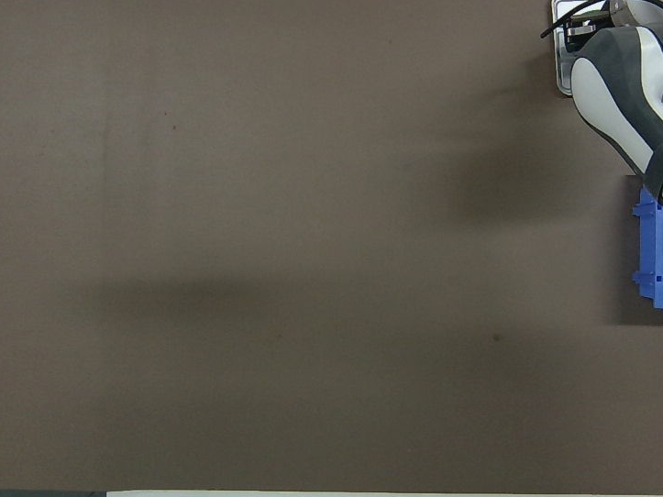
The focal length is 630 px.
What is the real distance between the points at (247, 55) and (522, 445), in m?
0.643
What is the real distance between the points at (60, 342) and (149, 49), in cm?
41.3
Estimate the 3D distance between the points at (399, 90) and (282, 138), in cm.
17.3
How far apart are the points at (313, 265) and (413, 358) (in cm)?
18.3
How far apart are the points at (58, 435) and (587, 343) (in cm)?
70.3
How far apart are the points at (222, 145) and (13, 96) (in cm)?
29.2
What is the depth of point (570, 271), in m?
0.844
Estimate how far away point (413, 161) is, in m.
0.852
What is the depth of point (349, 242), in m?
0.847
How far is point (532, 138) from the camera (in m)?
0.860
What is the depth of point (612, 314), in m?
0.842
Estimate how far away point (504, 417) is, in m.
0.827
